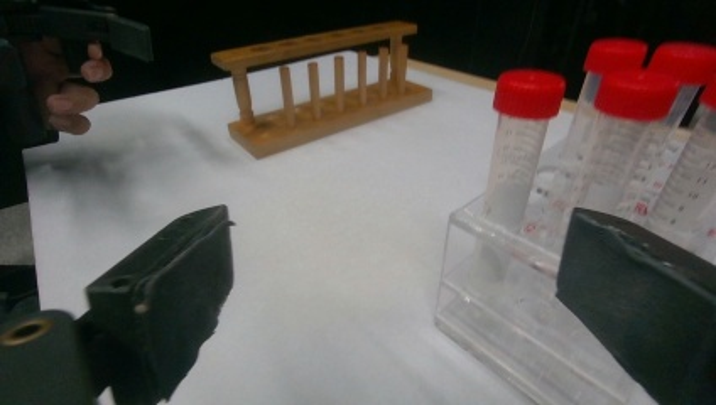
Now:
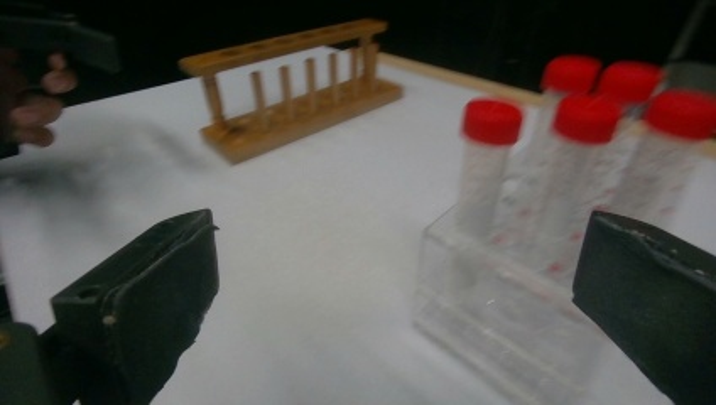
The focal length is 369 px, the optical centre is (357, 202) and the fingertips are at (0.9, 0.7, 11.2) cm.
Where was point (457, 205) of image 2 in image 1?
[487, 192]
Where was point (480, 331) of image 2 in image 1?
[508, 329]
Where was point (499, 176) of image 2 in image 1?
[535, 157]
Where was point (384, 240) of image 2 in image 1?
[407, 237]
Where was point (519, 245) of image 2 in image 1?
[552, 235]
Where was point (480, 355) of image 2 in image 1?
[507, 358]
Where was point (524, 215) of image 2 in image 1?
[560, 206]
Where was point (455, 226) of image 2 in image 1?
[484, 214]
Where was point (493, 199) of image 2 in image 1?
[527, 185]
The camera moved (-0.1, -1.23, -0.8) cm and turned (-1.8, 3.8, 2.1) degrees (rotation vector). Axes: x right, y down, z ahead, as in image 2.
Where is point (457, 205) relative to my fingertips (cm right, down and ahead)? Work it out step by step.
Match in image 1: (487, 192)
Lens distortion: small
Without the rotation = (487, 192) rotated by (1.8, -3.8, -2.1) degrees = (460, 176)
Disparity in y = 176 − 205 = -29 px
Pixels from centre = 176 − 202 = -26 px
Depth = (focal length × move down − pixels from centre × move ahead) ÷ disparity = (369 × (-1.23) − (-26) × (-0.8)) ÷ (-29) = (-453.87 − 20.8) ÷ (-29) = -474.67 ÷ (-29) = 16.4 cm
Right of the camera = (x − centre x) × depth ÷ focal length = (457 − 357) × 16.4 ÷ 369 = 4.4 cm
Down from the camera = (y − centre y) × depth ÷ focal length = (205 − 202) × 16.4 ÷ 369 = 0.1 cm
Offset = (right, down, depth) − fingertips = (4.4, 0.1, 16.4) − (0.9, 0.7, 11.2) = (3.5, -0.6, 5.2) cm
Between the fingers? no
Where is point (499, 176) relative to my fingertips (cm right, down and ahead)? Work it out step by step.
Match in image 1: (535, 157)
Lens distortion: small
Without the rotation = (535, 157) rotated by (1.8, -3.8, -2.1) degrees = (505, 141)
Disparity in y = 141 − 176 = -35 px
Pixels from centre = 141 − 202 = -61 px
Depth = (focal length × move down − pixels from centre × move ahead) ÷ disparity = (369 × (-1.23) − (-61) × (-0.8)) ÷ (-35) = (-453.87 − 48.8) ÷ (-35) = -502.67 ÷ (-35) = 14.4 cm
Right of the camera = (x − centre x) × depth ÷ focal length = (499 − 357) × 14.4 ÷ 369 = 5.5 cm
Down from the camera = (y − centre y) × depth ÷ focal length = (176 − 202) × 14.4 ÷ 369 = -1.0 cm
Offset = (right, down, depth) − fingertips = (5.5, -1.0, 14.4) − (0.9, 0.7, 11.2) = (4.6, -1.7, 3.2) cm
Between the fingers? no
